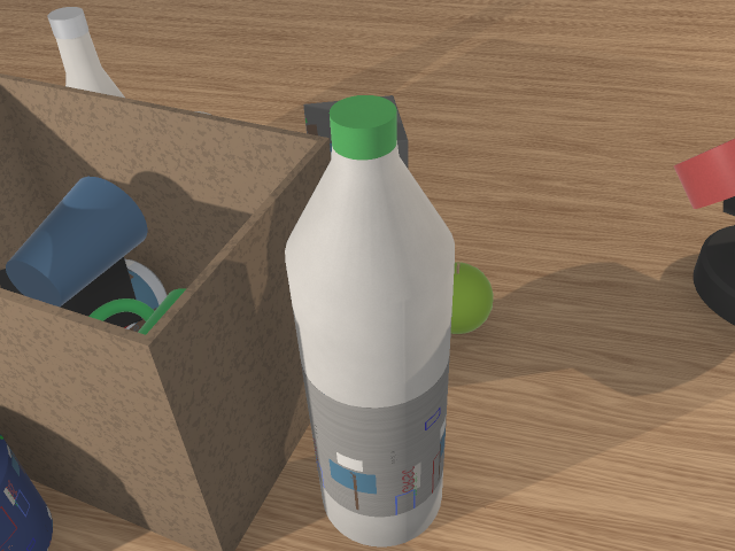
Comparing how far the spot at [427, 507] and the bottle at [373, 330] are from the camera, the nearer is the bottle at [373, 330].
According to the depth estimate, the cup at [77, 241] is 50.1 cm from the camera.
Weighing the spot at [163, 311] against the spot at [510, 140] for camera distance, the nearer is the spot at [163, 311].
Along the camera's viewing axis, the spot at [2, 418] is 48.6 cm out.
